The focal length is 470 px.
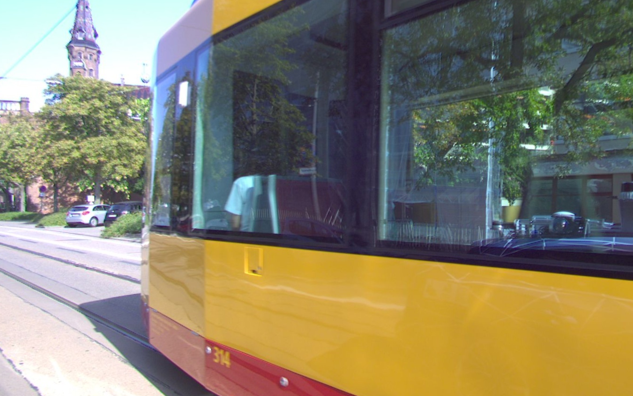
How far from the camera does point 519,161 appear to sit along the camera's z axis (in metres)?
1.52

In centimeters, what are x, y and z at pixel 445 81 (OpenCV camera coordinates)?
(125, -108, 438)

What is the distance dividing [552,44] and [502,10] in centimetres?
28

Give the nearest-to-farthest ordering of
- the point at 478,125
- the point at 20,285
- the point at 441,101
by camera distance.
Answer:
the point at 478,125
the point at 441,101
the point at 20,285

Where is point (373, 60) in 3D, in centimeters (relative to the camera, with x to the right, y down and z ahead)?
(26, -60, 210)

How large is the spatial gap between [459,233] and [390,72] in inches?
107

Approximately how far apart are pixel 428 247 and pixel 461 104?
1.41 m

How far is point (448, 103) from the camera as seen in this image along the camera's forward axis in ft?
14.8

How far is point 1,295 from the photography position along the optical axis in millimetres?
8244

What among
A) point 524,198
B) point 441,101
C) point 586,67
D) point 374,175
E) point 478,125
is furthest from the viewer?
point 441,101

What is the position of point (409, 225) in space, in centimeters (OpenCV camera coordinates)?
(81, 23, 397)

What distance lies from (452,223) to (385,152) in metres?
2.36

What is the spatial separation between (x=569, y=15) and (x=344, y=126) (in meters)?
1.10

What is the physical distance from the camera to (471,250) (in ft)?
14.2

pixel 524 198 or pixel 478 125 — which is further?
pixel 478 125

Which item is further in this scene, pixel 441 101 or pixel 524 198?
pixel 441 101

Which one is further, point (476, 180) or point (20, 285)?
point (20, 285)

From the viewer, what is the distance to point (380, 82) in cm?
206

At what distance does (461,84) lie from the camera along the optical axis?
4.25m

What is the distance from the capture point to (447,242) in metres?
4.09

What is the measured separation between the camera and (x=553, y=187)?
1401 mm

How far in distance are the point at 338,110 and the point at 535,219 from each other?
45.8 inches

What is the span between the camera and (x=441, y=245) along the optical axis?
4.03 meters
